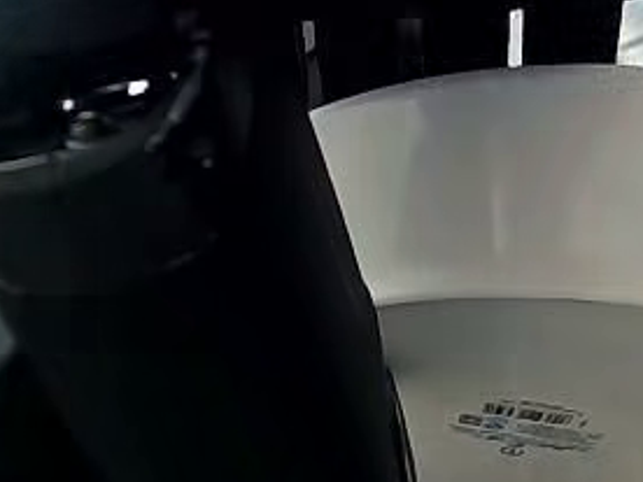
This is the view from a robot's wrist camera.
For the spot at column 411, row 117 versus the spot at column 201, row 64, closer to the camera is the spot at column 201, row 64.
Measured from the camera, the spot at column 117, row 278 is 6.3 cm away.
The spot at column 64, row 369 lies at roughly 7.1 cm from the camera.
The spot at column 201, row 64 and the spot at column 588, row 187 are 5.0 cm apart.
